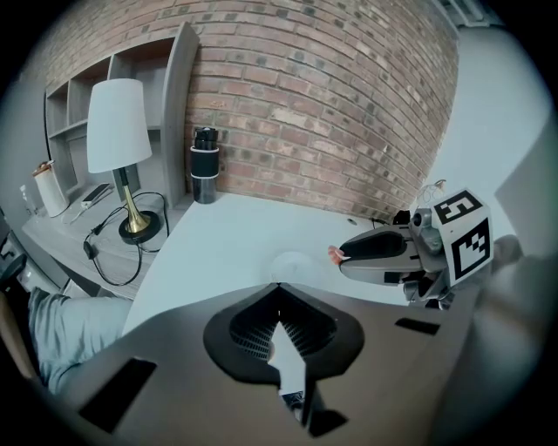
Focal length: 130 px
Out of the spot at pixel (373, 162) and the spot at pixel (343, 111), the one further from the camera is the spot at pixel (373, 162).
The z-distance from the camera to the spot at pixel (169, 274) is 21 centimetres.
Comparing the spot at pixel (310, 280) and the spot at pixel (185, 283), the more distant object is the spot at pixel (310, 280).
